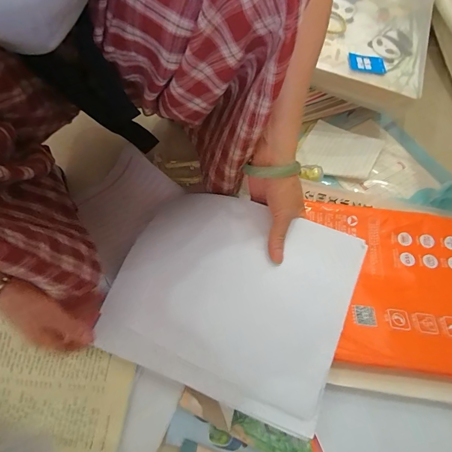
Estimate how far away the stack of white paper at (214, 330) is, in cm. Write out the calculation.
Edge pixels: (118, 270), (336, 346)
Physical size ≈ 29.4 cm
Size in pixels = √((336 - 118)² + (346 - 270)²) = 231 px
Focal length ≈ 310 px
Depth = focal length × physical size / size in pixels = 310 × 29.4 / 231 = 39.5 cm
